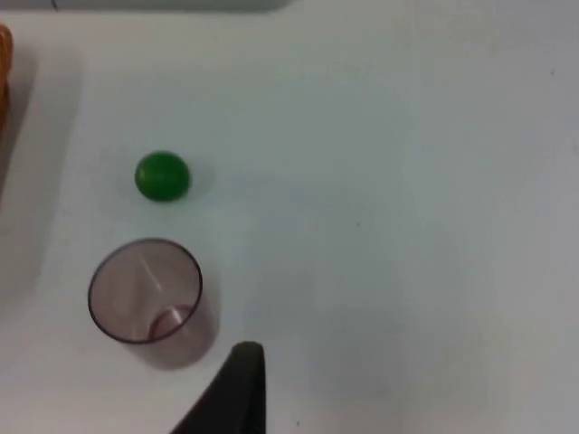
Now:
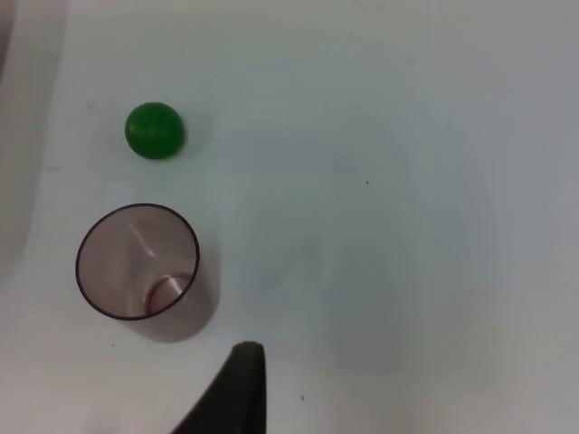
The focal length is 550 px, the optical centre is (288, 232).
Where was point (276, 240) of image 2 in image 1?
[271, 276]
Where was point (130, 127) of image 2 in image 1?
[140, 174]
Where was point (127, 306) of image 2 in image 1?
[132, 332]
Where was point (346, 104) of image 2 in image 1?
[337, 154]
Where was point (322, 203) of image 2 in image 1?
[314, 243]
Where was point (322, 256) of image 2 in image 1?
[314, 291]
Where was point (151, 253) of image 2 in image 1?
[157, 286]
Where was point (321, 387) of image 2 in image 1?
[312, 413]
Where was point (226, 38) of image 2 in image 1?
[229, 95]
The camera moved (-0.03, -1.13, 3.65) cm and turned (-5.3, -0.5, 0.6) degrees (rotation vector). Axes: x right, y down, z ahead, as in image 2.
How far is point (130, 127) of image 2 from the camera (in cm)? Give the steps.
Same point in image 1: (140, 174)
Lens distortion: small
With the camera's turn undone = (140, 174) rotated by (5.3, 0.5, -0.6) degrees = (142, 124)
Disparity in x = 142 − 130 = 12 px
Pixels from centre = 142 − 288 = -146 px
Depth = (focal length × move right − pixels from centre × move ahead) ÷ disparity = (550 × (-0.03) − (-146) × 3.65) ÷ 12 = (-16.5 − (-532.9)) ÷ 12 = 516.4 ÷ 12 = 43.0 cm
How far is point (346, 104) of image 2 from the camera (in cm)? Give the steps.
Same point in image 1: (337, 154)
Lens distortion: small
With the camera's turn undone = (337, 154) rotated by (5.3, 0.5, -0.6) degrees = (342, 101)
Disparity in x = 342 − 346 = -4 px, too small to triangulate
Estimated depth ≈ 46.5 cm
